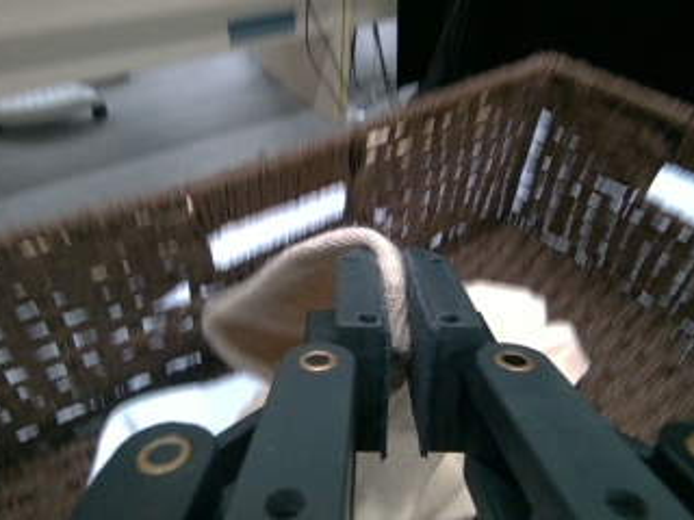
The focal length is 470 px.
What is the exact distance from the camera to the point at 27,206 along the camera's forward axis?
1303 mm

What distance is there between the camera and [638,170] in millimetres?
263

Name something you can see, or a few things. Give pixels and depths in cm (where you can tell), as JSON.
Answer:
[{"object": "beige cloth", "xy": [276, 302]}, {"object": "basket wall", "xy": [44, 315], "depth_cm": 18.2}]

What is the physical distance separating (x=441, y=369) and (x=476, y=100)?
22.3 centimetres

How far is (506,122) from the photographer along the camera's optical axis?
29.1 cm

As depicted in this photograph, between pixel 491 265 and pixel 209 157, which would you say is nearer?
pixel 491 265

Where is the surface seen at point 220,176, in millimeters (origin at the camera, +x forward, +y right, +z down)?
(199, -54, -35)

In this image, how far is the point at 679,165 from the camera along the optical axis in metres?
0.25

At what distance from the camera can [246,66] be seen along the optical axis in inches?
79.23

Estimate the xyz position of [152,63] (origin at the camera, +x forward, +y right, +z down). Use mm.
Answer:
(1254, -522, -528)

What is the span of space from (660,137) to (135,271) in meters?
0.27

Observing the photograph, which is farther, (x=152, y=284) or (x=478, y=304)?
(x=478, y=304)

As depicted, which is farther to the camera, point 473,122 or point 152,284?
point 473,122

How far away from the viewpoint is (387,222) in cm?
27.2

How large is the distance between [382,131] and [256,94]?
1.73 m

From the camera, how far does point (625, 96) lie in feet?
0.84

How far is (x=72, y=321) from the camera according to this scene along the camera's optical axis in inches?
7.52

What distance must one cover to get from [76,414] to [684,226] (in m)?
0.32
